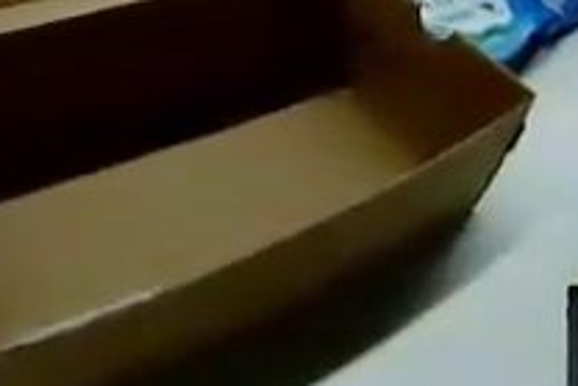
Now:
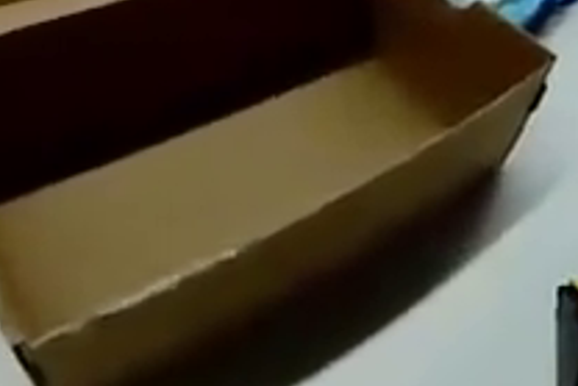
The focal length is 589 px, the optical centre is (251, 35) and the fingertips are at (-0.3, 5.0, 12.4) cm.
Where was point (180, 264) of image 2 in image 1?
[106, 299]
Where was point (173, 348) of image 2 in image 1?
[98, 380]
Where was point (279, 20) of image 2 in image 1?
[247, 44]
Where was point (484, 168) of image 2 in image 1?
[456, 207]
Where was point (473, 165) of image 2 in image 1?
[445, 203]
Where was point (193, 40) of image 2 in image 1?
[155, 60]
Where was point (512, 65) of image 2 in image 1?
[490, 101]
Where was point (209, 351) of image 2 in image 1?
[139, 384]
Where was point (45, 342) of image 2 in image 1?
out of view
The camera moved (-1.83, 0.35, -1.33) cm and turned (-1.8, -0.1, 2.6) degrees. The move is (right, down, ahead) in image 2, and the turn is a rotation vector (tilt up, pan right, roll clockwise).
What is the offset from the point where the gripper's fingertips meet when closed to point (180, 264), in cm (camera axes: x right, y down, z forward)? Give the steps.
In image 1: (106, 299)
Lens distortion: too large to triangulate
Depth by eye ≈ 27.3 cm
Right of the camera ≈ -3.5 cm
Down from the camera ≈ 11.3 cm
From the fingertips = (right, down, depth) - fingertips = (-3.5, 11.3, 27.3) - (-0.3, 5.0, 12.4) = (-3.2, 6.3, 14.9) cm
Would the fingertips close on that exact spot? no
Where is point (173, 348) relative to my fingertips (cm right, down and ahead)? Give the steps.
In image 1: (98, 380)
Lens distortion: too large to triangulate
Depth by eye ≈ 20.8 cm
Right of the camera ≈ -3.1 cm
Down from the camera ≈ 12.4 cm
From the fingertips = (right, down, depth) - fingertips = (-3.1, 12.4, 20.8) - (-0.3, 5.0, 12.4) = (-2.8, 7.4, 8.4) cm
Would the fingertips close on that exact spot? no
